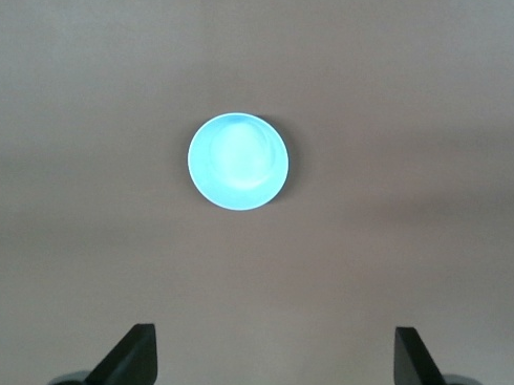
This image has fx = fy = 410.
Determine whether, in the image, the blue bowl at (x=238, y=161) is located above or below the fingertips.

Above.

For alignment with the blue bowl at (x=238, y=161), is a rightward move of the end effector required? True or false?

False.

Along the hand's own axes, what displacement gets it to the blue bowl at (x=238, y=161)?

73 millimeters to the left, 53 millimeters up, 372 millimeters forward.

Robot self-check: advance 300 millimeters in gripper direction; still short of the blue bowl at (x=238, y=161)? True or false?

True.

